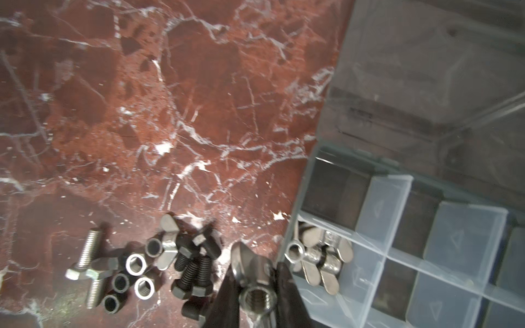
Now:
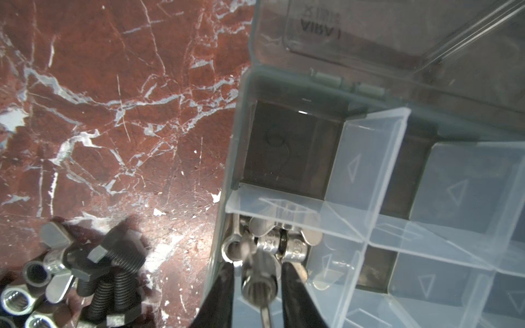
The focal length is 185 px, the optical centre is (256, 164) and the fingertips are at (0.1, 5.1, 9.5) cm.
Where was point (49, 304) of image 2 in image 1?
[155, 271]
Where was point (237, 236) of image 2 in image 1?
[297, 241]
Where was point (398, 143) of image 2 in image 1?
[406, 196]
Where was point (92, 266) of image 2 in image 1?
[193, 248]
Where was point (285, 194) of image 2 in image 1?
[326, 221]
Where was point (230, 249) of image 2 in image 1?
[289, 251]
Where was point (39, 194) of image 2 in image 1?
[164, 195]
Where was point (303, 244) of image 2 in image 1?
[338, 260]
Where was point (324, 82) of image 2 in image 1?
[360, 154]
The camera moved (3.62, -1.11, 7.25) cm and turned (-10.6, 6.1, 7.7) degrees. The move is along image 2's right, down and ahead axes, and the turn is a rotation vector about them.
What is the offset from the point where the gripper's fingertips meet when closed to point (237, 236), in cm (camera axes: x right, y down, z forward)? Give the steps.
Same point in image 1: (297, 241)
Lens distortion: small
With the camera's turn undone = (297, 241) rotated by (10.6, -6.1, -7.7) degrees = (282, 198)
Disparity in x = 282 - 237 = 45 px
Pixels from centre = 282 - 256 = 26 px
Depth = (focal length * move right - pixels from centre * move ahead) / disparity = (185 * 3.62 - 26 * 7.25) / 45 = (669.7 - 188.5) / 45 = 481.2 / 45 = 10.7 cm
Right of the camera ~ -1.1 cm
Down from the camera ~ 3.9 cm
Offset = (right, down, depth) - fingertips = (-1.1, 3.9, 10.7) - (0.1, 5.1, 9.5) = (-1.2, -1.2, 1.2) cm
Would the fingertips close on that exact spot? no
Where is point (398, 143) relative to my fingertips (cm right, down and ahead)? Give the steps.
Same point in image 1: (406, 196)
Lens distortion: small
With the camera's turn undone = (406, 196) rotated by (10.6, -6.1, -7.7) degrees = (376, 143)
Disparity in x = 376 - 398 = -22 px
Pixels from centre = 376 - 256 = 120 px
Depth = (focal length * move right - pixels from centre * move ahead) / disparity = (185 * 3.62 - 120 * 7.25) / (-22) = (669.7 - 870) / (-22) = -200.3 / (-22) = 9.1 cm
Right of the camera = (x - centre x) * depth / focal length = (398 - 256) * 9.1 / 185 = 7.0 cm
Down from the camera = (y - centre y) * depth / focal length = (143 - 164) * 9.1 / 185 = -1.0 cm
Offset = (right, down, depth) - fingertips = (7.0, -1.0, 9.1) - (0.1, 5.1, 9.5) = (6.9, -6.1, -0.4) cm
Would the fingertips close on that exact spot? no
